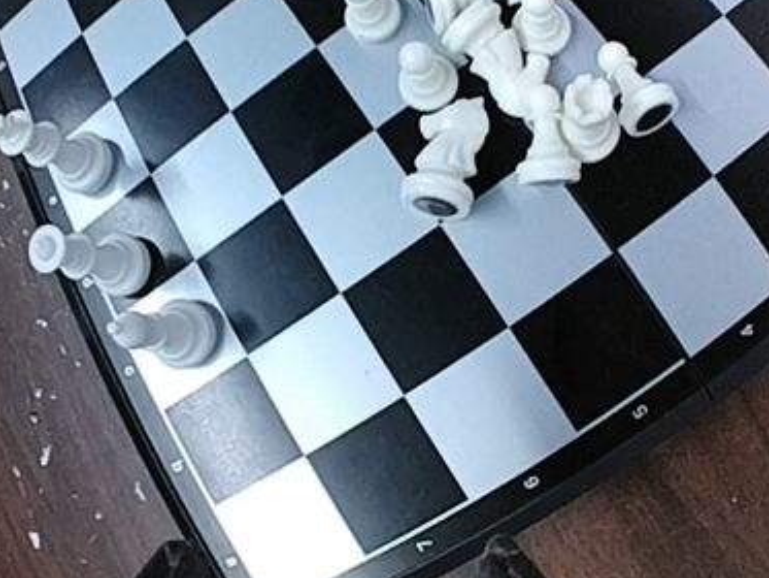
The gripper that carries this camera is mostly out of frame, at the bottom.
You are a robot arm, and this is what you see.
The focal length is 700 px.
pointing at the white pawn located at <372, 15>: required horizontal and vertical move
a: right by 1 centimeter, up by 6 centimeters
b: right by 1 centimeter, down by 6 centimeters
a: right by 1 centimeter, up by 6 centimeters
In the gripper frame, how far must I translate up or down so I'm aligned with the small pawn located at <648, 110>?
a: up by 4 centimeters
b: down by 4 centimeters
a: up by 4 centimeters
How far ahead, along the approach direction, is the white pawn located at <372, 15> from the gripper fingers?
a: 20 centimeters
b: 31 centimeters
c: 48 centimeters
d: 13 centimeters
d: 13 centimeters
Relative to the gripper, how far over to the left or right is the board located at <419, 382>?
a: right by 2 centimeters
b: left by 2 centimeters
a: right by 2 centimeters
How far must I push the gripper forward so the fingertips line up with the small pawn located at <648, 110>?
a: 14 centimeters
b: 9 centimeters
b: 9 centimeters
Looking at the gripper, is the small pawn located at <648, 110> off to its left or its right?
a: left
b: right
b: right
